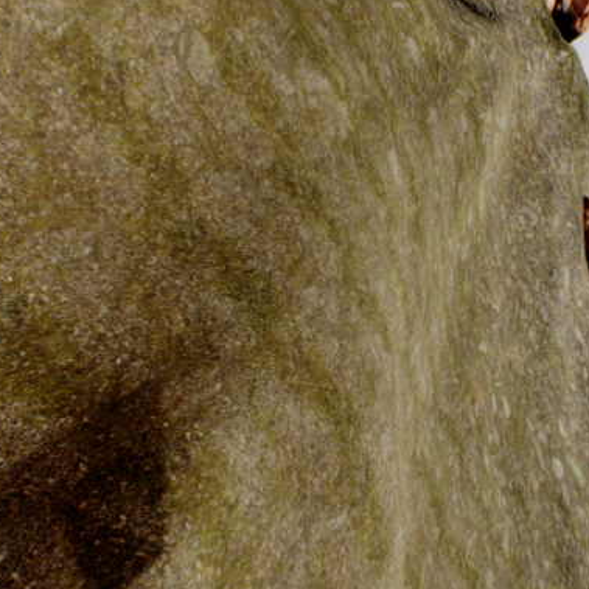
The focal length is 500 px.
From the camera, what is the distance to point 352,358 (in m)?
11.0

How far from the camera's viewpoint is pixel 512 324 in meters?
27.8

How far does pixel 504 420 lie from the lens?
23.3m

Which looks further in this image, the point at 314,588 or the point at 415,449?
the point at 415,449

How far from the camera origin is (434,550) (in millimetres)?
15100

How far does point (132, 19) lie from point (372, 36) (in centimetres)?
1046

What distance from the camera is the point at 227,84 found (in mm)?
11949

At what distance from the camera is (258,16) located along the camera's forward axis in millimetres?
13236

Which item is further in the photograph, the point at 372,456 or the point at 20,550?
the point at 372,456

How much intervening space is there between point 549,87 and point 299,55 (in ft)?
163

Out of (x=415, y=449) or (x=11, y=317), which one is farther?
(x=415, y=449)

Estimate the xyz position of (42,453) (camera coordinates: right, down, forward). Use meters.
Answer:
(-3.30, 2.16, 7.18)

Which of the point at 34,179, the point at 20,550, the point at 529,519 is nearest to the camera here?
the point at 20,550

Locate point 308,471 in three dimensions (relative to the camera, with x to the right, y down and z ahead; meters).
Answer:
(0.30, 3.33, 9.13)

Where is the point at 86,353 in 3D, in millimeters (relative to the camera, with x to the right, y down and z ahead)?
(-3048, 931, 8060)

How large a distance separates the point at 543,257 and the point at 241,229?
30.8 metres

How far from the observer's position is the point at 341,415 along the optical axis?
10.1 meters

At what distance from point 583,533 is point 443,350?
14894 mm

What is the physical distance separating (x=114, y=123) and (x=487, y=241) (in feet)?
74.7

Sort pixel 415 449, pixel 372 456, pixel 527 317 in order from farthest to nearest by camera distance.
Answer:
pixel 527 317 → pixel 415 449 → pixel 372 456

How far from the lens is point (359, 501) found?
10016mm

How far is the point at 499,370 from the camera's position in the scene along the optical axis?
80.7 feet

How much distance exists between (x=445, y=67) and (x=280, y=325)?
18.6 m
